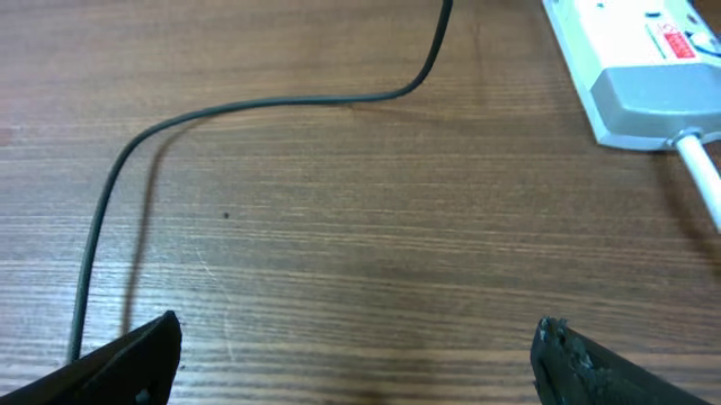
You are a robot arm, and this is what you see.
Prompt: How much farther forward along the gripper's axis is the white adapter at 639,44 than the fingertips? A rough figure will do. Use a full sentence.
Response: The approach depth from the fingertips to the white adapter at 639,44 is about 12 cm.

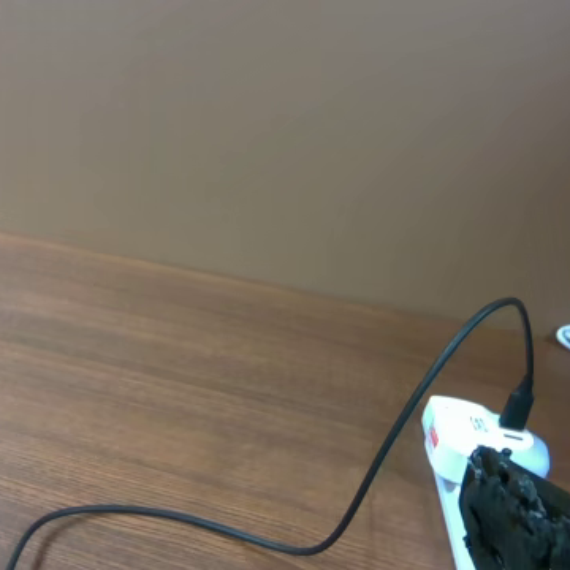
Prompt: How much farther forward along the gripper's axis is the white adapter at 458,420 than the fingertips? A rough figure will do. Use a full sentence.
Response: The approach depth from the fingertips to the white adapter at 458,420 is about 20 cm.

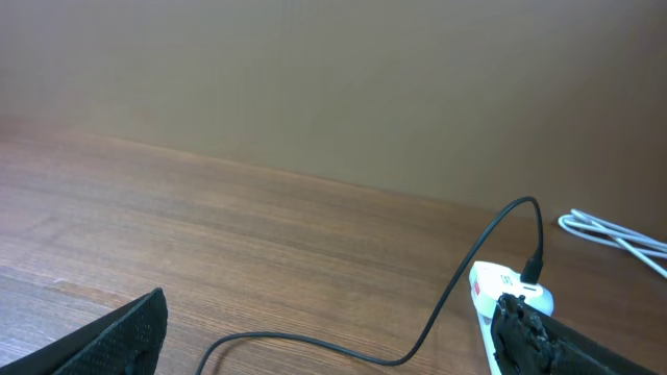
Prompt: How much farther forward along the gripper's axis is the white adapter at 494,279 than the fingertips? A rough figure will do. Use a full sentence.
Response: The approach depth from the fingertips to the white adapter at 494,279 is about 19 cm.

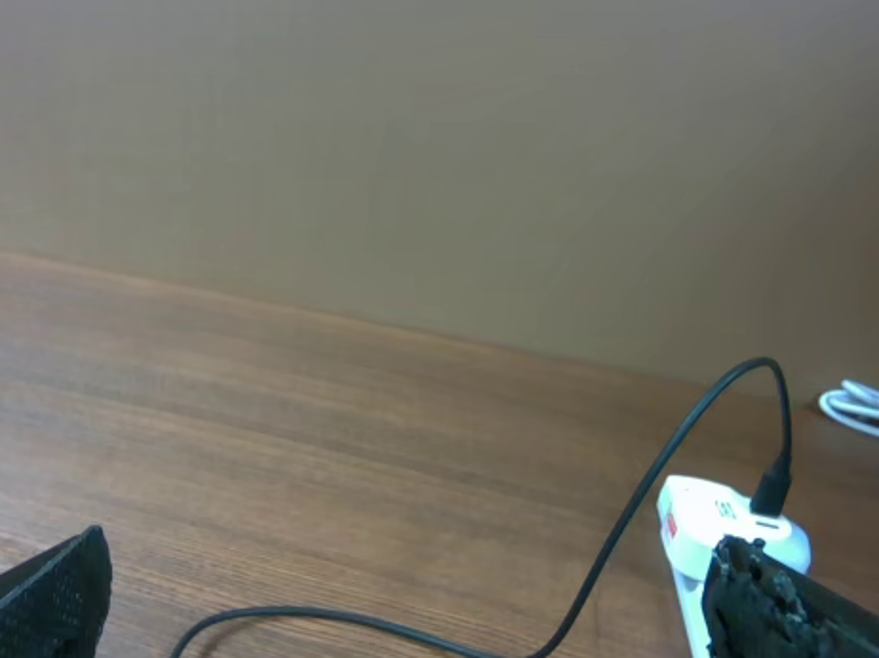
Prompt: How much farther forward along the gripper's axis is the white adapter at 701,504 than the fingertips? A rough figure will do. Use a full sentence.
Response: The approach depth from the fingertips to the white adapter at 701,504 is about 20 cm.

